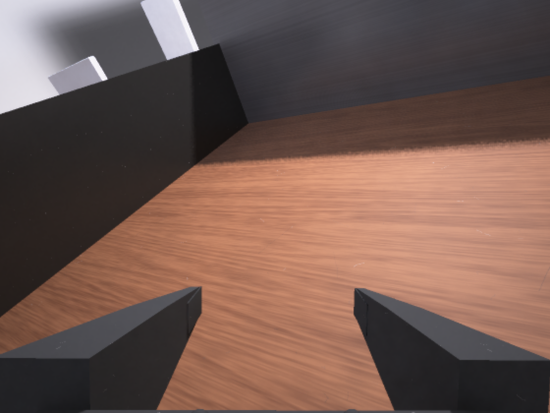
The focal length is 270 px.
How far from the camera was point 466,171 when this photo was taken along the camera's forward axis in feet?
1.246

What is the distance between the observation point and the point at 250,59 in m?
0.821

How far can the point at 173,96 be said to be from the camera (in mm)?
703

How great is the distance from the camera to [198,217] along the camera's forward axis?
1.686ft

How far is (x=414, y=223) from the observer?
33.0 centimetres

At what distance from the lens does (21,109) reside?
18.11 inches

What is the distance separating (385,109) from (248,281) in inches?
22.46

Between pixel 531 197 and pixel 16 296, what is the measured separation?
0.755m

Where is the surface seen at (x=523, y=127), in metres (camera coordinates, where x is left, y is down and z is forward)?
(-0.407, -0.129, 0.424)

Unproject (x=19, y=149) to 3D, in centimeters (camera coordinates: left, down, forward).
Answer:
(41.5, -9.2, 46.0)

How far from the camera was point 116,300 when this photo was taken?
39.2cm

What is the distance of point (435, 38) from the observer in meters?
0.596

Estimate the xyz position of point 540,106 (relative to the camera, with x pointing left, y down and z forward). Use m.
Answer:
(-0.472, -0.177, 0.459)

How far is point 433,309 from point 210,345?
219 mm

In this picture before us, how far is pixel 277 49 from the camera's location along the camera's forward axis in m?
0.768
